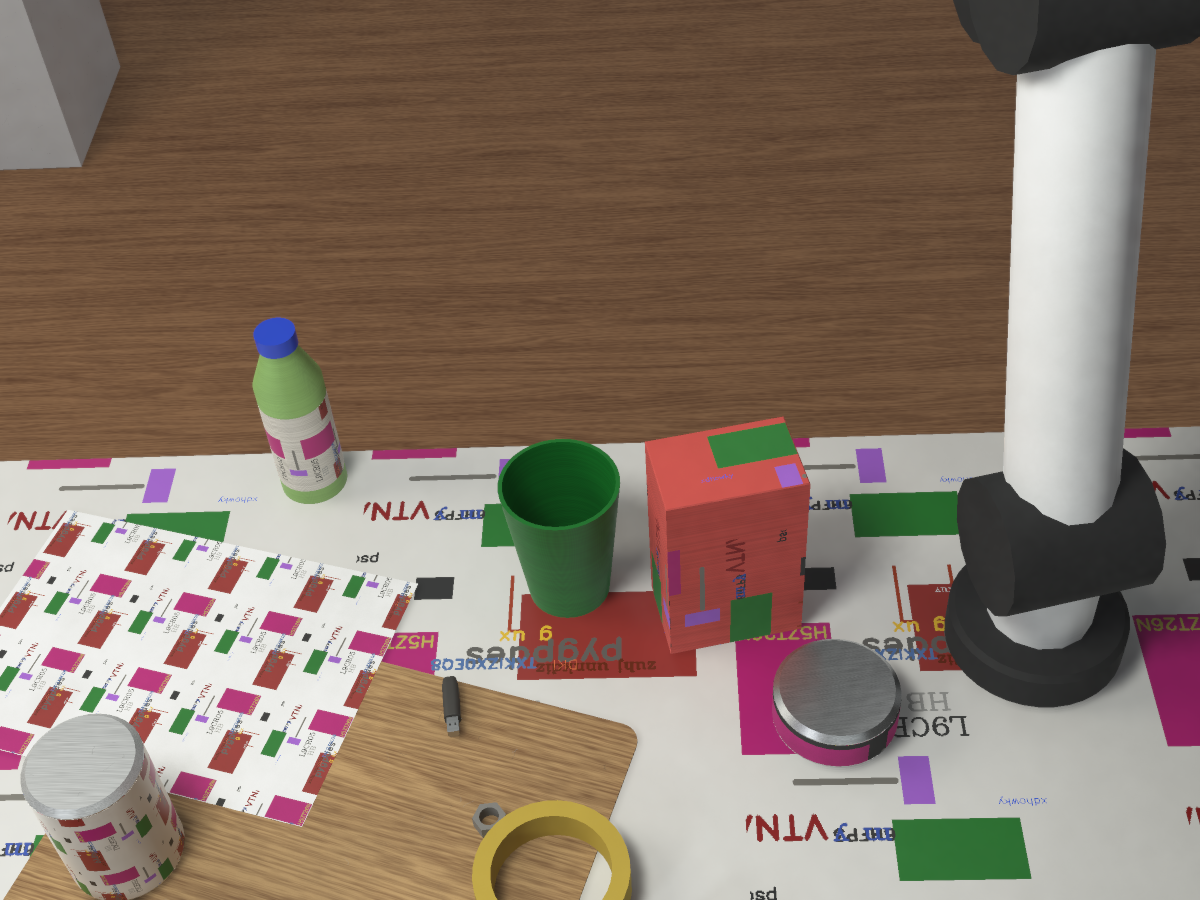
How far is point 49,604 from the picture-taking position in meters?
1.183

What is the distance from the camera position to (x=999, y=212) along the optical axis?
7.956ft

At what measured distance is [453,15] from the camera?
2.895m

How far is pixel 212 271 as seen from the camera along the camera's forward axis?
2.429 metres

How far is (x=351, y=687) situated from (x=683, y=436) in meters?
0.297

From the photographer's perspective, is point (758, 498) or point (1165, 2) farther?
point (758, 498)

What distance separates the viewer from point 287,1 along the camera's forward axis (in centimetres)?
296.0

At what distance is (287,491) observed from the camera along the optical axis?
124.1cm

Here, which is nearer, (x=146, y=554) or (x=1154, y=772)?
(x=1154, y=772)

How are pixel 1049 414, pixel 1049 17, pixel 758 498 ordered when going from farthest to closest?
1. pixel 758 498
2. pixel 1049 414
3. pixel 1049 17

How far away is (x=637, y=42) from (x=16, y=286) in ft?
3.715

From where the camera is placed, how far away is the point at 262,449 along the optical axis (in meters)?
2.162

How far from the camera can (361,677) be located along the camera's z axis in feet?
3.682

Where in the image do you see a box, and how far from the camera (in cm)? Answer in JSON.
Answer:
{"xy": [727, 533], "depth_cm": 103.9}

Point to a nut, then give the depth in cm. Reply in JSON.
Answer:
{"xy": [484, 813], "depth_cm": 103.7}

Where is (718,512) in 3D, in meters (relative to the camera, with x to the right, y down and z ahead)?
(0.076, 0.040, 1.022)

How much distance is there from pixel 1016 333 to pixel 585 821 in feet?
1.327

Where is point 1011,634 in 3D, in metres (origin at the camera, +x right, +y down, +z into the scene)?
(0.278, 0.125, 1.071)

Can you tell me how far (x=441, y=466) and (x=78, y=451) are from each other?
42.95 inches
